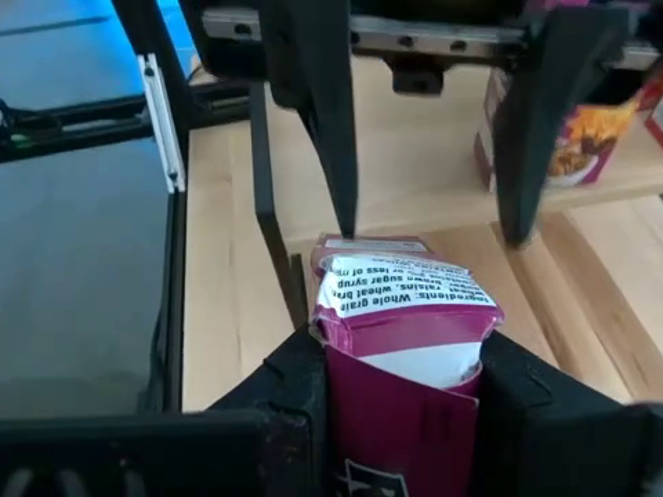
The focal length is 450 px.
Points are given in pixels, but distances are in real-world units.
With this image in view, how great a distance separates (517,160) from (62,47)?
305.5cm

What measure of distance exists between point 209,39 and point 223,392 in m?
0.298

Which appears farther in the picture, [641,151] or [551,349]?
[551,349]

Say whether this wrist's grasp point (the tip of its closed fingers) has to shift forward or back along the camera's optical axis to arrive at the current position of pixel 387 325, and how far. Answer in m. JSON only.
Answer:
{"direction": "back", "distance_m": 0.027}

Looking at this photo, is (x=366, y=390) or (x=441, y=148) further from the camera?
(x=441, y=148)

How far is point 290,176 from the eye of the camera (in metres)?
0.321

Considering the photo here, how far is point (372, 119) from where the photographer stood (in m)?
0.352

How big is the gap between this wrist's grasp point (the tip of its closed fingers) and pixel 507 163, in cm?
8.7

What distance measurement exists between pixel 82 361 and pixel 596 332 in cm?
141.9

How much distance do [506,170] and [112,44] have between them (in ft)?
9.494

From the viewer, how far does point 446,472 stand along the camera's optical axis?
75 millimetres

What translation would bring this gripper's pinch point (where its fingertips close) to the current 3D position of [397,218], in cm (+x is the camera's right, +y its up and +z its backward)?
(2.8, 3.8, -18.1)

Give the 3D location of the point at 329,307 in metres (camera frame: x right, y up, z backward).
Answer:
(0.000, -0.011, -0.087)

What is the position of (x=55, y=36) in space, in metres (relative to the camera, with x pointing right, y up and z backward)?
(-1.585, 1.221, -2.626)

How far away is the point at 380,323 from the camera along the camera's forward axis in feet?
0.267

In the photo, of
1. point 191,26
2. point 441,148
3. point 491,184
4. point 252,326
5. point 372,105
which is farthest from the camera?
point 252,326

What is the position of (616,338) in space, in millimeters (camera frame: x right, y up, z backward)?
(250, -79, -380)

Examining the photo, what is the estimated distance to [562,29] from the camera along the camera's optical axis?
143 mm

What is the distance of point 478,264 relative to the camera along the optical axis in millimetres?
438

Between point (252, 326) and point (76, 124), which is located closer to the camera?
point (252, 326)

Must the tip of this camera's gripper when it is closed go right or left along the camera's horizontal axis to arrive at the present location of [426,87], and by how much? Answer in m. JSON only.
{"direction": "right", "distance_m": 0.027}

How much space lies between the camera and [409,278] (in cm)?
9.3

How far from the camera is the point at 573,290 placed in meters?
0.412

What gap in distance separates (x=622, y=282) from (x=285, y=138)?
0.339 metres

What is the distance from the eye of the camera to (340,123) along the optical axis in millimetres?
149

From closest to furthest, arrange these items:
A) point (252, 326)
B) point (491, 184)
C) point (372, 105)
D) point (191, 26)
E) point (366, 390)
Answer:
point (366, 390) → point (191, 26) → point (491, 184) → point (372, 105) → point (252, 326)
